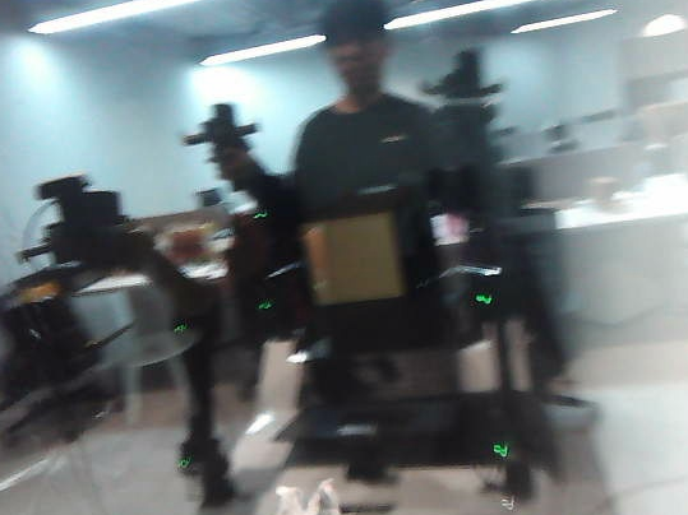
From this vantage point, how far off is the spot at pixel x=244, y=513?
1181 millimeters
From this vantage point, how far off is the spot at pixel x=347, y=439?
1207 millimeters
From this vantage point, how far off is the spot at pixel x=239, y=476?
1307 millimeters
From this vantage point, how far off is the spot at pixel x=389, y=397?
1490 millimeters
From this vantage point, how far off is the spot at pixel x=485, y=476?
1142 millimeters
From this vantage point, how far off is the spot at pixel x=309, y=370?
1614 millimeters
